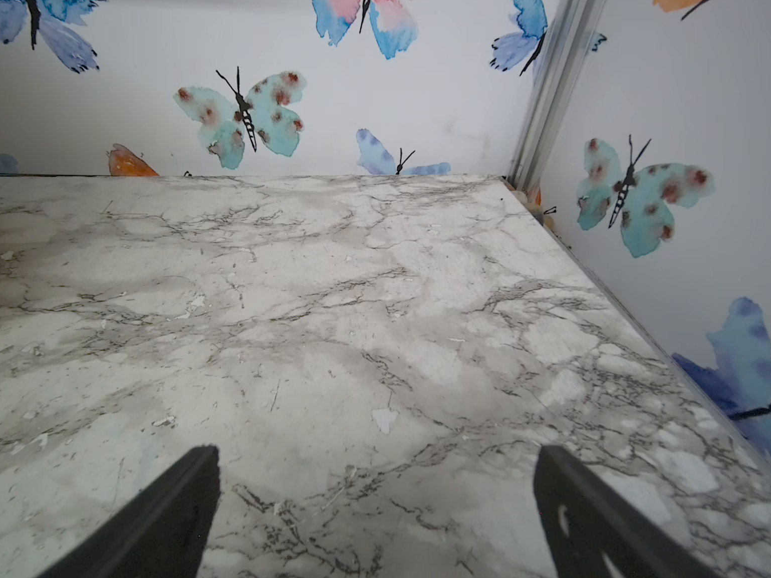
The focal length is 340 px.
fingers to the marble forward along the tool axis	14.4 cm.
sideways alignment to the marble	0.5 cm to the left.
